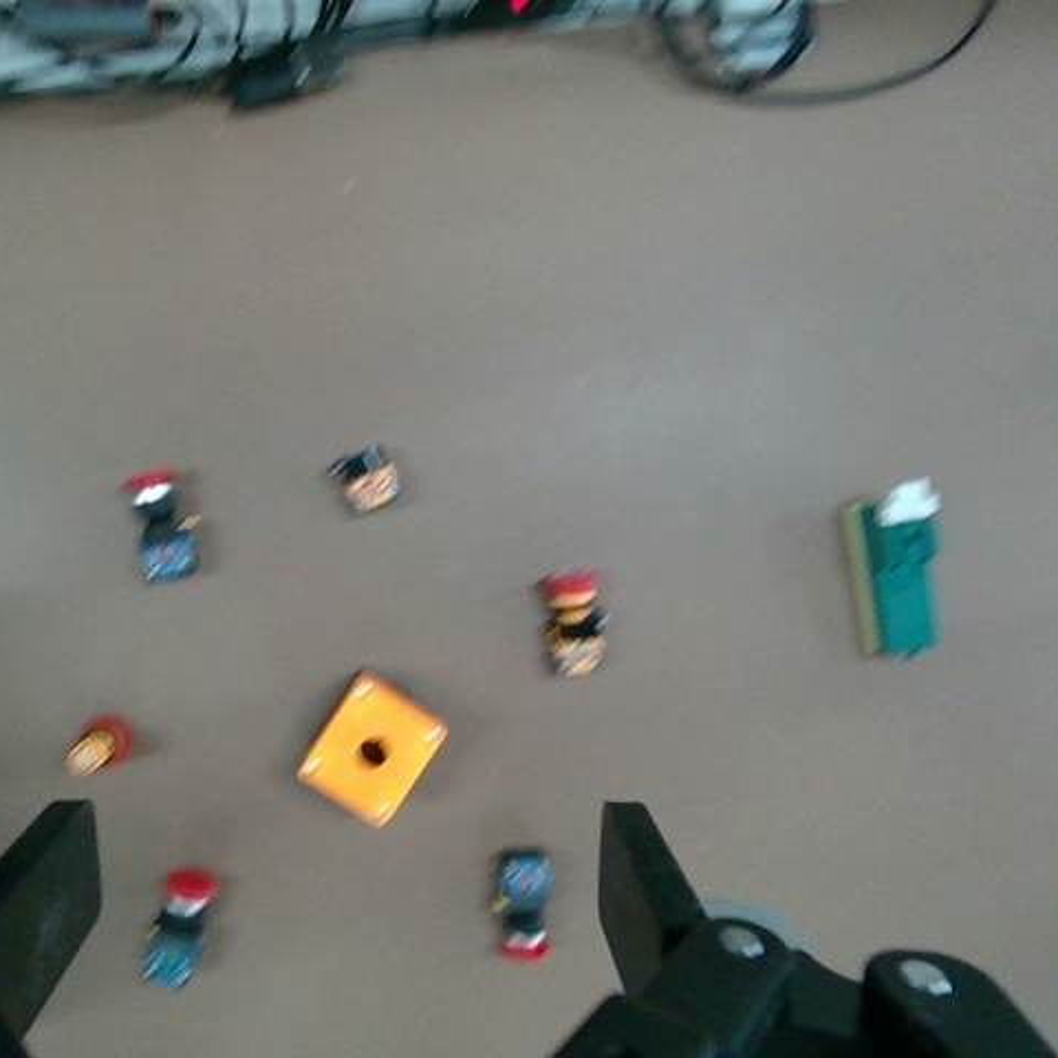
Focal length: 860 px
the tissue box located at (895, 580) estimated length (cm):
13
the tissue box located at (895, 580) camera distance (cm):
65
